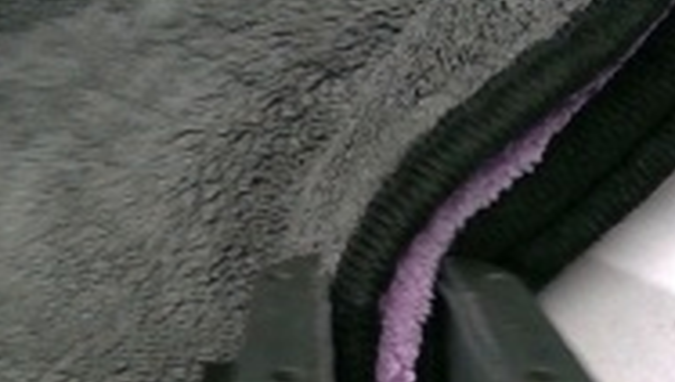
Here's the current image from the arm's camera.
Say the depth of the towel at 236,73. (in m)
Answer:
Around 0.137 meters.
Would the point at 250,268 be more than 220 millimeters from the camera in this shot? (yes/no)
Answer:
No
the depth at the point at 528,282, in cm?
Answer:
About 9.6 centimeters from the camera.
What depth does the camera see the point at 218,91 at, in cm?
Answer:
I'd say 13.7 centimeters.
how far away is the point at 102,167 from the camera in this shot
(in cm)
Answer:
The depth is 14.3 centimeters.
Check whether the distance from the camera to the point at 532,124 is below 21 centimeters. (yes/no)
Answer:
Yes
